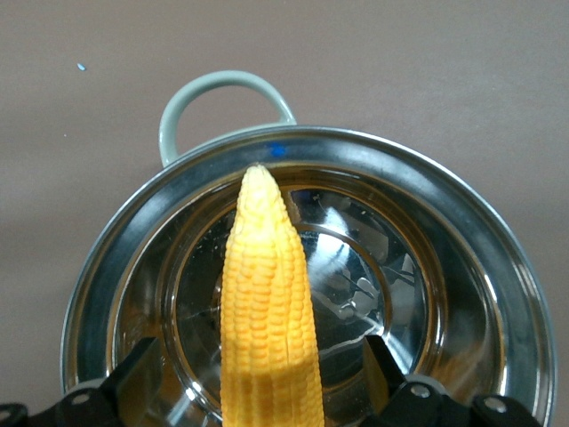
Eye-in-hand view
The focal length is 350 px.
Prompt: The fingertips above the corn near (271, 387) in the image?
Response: Yes

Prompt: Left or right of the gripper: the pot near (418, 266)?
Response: Right

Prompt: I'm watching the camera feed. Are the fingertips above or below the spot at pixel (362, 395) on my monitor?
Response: Above

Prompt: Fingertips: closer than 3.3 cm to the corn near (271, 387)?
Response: Yes

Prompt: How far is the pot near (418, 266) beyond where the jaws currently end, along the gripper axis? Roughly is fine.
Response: 10 cm

